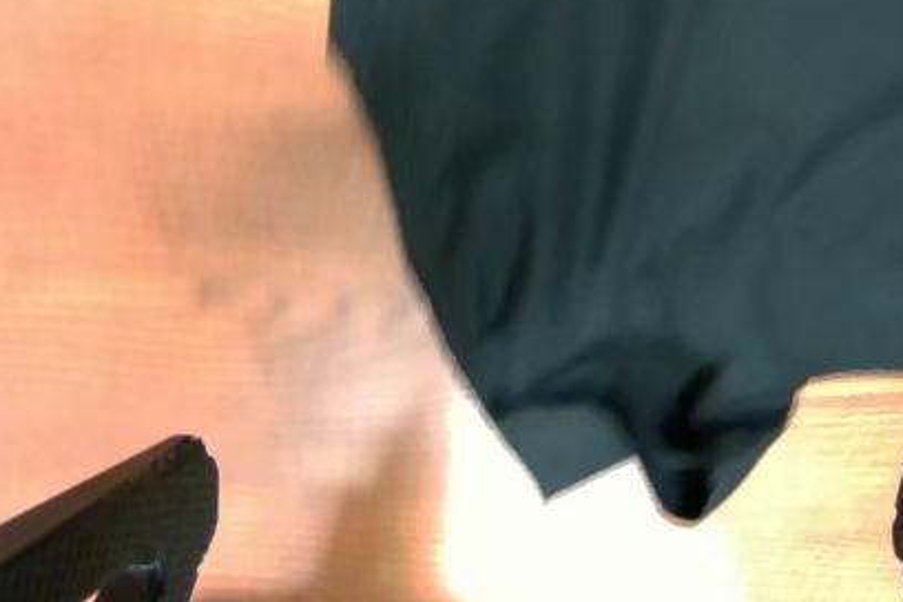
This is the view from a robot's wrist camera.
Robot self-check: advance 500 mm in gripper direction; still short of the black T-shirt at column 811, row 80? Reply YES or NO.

NO

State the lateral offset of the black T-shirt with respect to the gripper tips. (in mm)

right by 122

